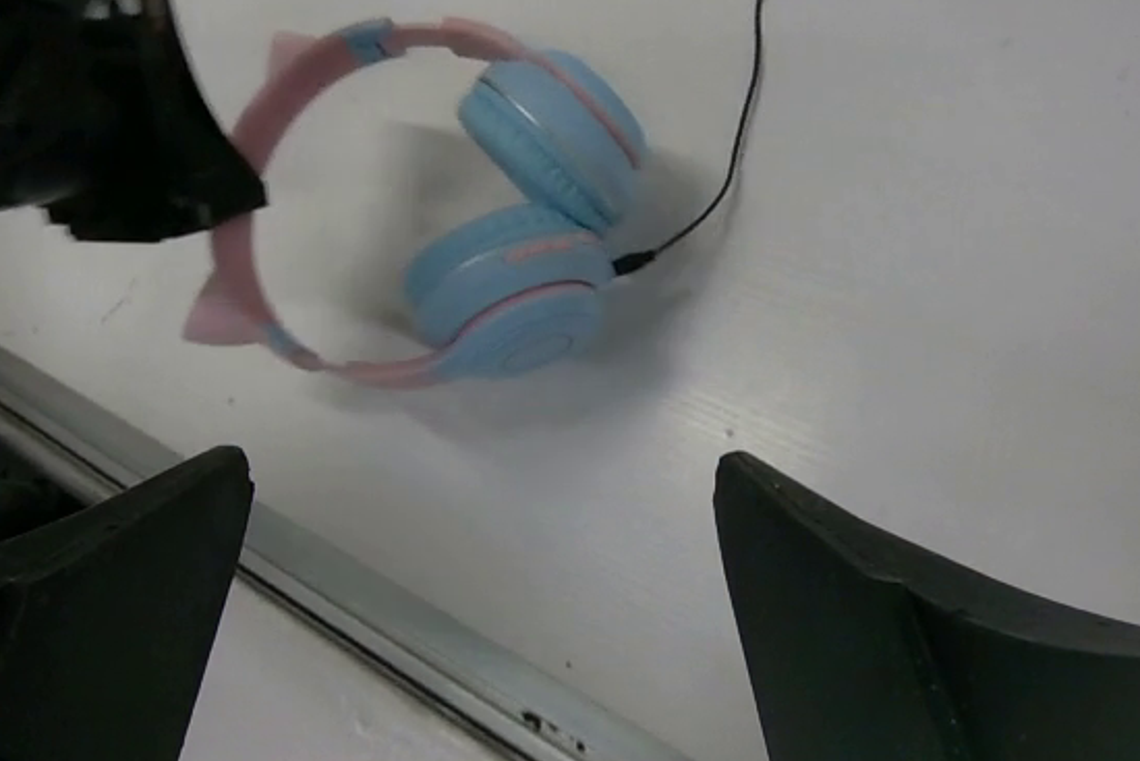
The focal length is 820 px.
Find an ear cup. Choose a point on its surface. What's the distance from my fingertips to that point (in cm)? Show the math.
Where the fingertips would meet: at (477, 467), depth: about 14.9 cm
Ear cup: at (513, 254), depth: about 31.6 cm
Ahead = object depth - fingertip depth = 31.6 - 14.9 = 16.7 cm
Right of the fingertips: about 0.7 cm
Down from the fingertips: about -6.1 cm
Total distance = sqrt(ahead^2 + right^2 + down^2) = sqrt(16.7^2 + 0.7^2 + (-6.1)^2) = 17.8 cm
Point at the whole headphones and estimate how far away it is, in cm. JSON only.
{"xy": [502, 295], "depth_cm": 31.8}
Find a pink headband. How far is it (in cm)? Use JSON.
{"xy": [231, 312], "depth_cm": 38.7}
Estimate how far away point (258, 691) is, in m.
0.440
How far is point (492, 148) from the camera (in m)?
0.333
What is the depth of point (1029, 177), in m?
0.340
